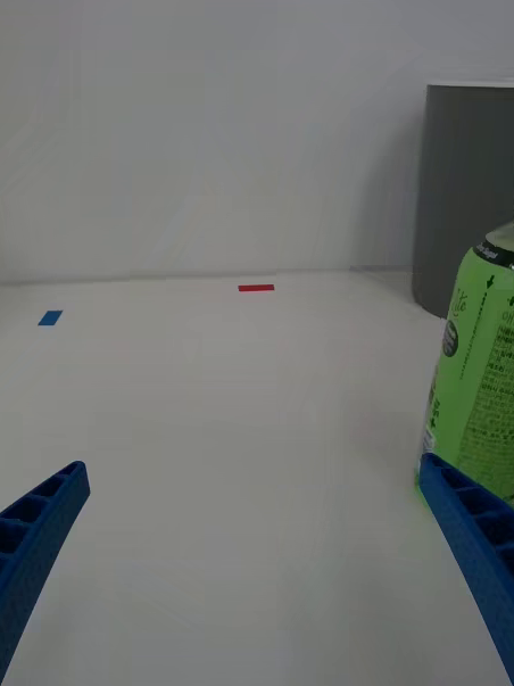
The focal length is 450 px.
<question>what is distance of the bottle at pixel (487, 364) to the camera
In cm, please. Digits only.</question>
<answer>21</answer>
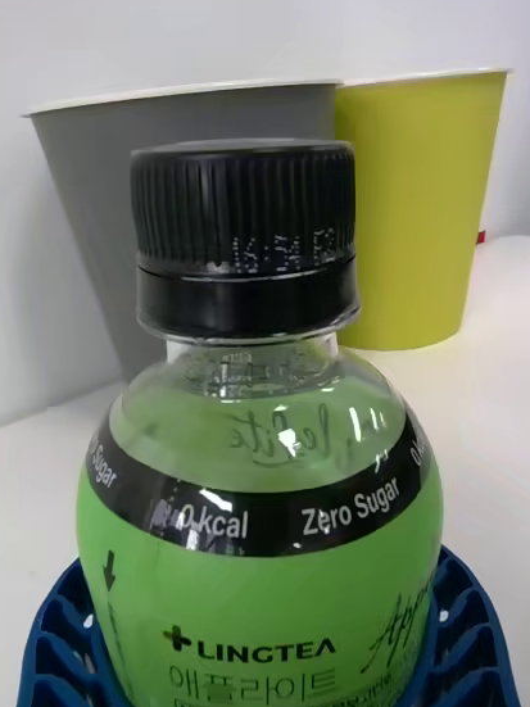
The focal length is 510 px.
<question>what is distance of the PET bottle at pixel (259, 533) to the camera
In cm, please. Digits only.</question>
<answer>7</answer>
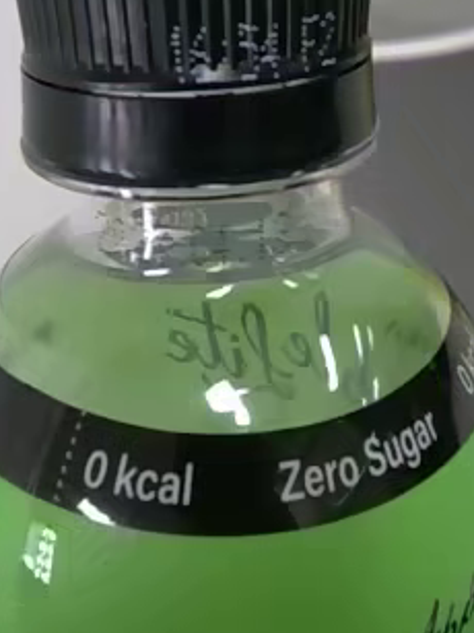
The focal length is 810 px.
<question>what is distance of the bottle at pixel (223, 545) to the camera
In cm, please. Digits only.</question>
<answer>8</answer>
